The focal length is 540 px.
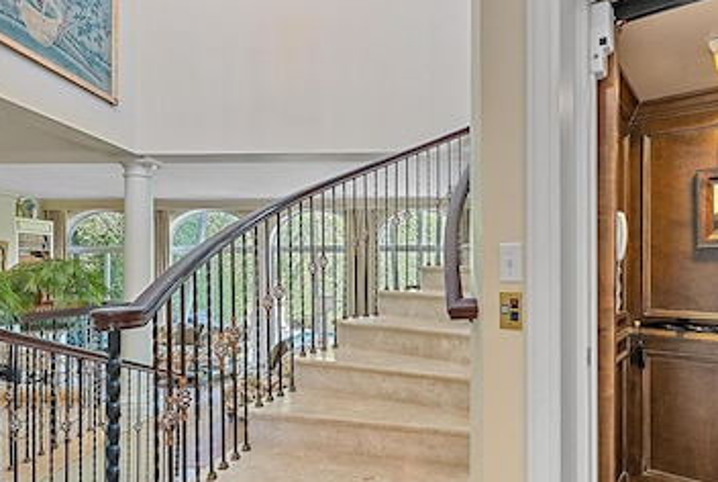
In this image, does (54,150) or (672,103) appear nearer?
(672,103)

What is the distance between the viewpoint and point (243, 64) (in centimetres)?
499

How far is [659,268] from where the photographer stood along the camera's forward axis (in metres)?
2.66

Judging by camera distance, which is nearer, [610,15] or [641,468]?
[610,15]

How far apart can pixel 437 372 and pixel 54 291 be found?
5.28 m

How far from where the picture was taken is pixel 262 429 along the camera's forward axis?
7.99 feet

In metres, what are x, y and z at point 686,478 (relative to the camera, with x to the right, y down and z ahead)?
(1.65, 1.19, 2.49)

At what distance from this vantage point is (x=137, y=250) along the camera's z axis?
5.51 metres

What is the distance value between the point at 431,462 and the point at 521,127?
1438mm

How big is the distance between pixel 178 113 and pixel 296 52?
1.22m

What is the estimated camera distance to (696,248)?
253 centimetres

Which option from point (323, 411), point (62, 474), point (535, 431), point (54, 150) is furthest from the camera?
point (54, 150)

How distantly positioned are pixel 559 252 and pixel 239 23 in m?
4.38

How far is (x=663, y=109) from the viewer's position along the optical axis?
263 cm

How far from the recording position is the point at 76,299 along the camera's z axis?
6.45 metres

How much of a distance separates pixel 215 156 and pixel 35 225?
6.66m

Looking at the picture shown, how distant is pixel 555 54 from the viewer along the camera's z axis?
1.42 metres

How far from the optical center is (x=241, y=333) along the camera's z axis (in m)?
2.49

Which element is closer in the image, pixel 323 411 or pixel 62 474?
pixel 323 411

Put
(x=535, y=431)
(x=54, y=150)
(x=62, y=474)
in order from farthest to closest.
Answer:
(x=54, y=150) > (x=62, y=474) > (x=535, y=431)

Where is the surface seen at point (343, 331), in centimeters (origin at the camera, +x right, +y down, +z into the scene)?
(-7, 54, 313)

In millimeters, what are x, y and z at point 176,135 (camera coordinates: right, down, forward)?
(-1644, -945, 5149)

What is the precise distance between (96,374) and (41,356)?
952 mm
